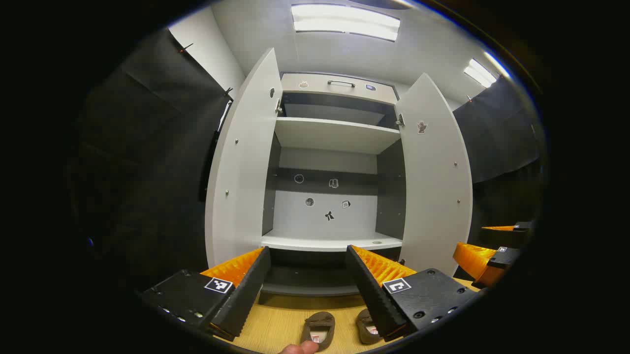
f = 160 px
how far away is the open shoe cabinet seen at x=327, y=196 from the camera in this shot
Use centimeters. Return JSON. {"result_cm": 69.6}
Q: distance between the open shoe cabinet seen at x=327, y=196 and the spot at x=228, y=173? Use centimeters. Return JSON. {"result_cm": 52.4}
Of the two, the spot at x=397, y=207 and the spot at x=417, y=218, which one is farther back? Return JSON. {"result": "spot at x=397, y=207"}
How far is the spot at x=397, y=207 from the spot at x=417, y=218? Use centimeters. Return JSON. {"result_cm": 12.8}
How far does the camera sit from the spot at x=373, y=280? Use centimeters. Return JSON. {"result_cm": 7.8}
